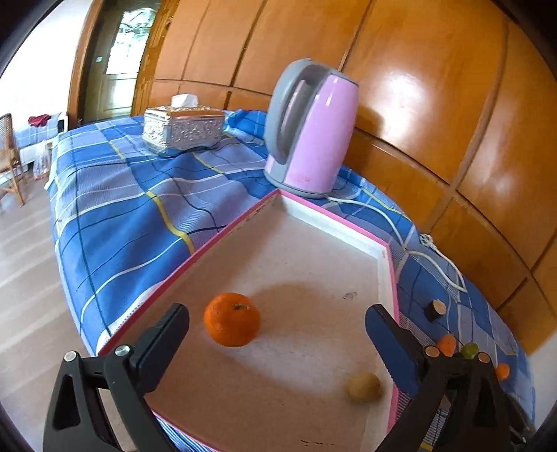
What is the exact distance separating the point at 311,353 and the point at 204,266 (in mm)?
118

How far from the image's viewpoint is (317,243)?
0.923ft

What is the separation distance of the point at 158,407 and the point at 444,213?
0.622 metres

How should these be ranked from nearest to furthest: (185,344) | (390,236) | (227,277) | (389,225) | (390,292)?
(185,344), (227,277), (390,292), (390,236), (389,225)

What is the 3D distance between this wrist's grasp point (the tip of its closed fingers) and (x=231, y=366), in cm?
6.2

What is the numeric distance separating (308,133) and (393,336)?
0.328m

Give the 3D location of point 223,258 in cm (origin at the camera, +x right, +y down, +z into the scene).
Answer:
(-5.1, 1.6, 20.3)

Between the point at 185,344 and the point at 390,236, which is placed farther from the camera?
the point at 390,236

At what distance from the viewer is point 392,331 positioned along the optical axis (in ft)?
0.258

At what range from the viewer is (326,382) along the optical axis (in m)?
0.140

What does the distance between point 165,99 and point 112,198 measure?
100.0 centimetres

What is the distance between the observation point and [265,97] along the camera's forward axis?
578 mm

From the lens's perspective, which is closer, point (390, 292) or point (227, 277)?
point (227, 277)

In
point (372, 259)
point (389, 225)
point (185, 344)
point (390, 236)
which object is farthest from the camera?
point (389, 225)

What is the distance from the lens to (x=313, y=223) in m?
0.313

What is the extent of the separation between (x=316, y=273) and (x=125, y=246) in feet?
0.685

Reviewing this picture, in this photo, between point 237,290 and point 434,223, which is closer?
point 237,290

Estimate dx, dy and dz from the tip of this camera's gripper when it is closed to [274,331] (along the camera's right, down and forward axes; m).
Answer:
(-0.002, 0.039, 0.035)

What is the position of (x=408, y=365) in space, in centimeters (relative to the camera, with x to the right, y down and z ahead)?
(5.1, 4.8, 6.0)

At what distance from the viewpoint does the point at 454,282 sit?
34.7cm

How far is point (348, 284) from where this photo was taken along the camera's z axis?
0.239 metres

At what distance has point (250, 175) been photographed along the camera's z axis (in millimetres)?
398

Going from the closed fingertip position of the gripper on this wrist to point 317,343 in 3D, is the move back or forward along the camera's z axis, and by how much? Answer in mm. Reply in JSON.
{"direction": "forward", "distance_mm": 37}

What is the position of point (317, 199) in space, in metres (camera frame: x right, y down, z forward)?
(0.077, -0.082, 0.398)

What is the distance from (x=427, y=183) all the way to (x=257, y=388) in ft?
1.794

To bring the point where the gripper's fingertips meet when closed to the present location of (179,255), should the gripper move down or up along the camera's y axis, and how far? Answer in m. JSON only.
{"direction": "up", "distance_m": 0.023}

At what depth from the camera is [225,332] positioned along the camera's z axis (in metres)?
0.127
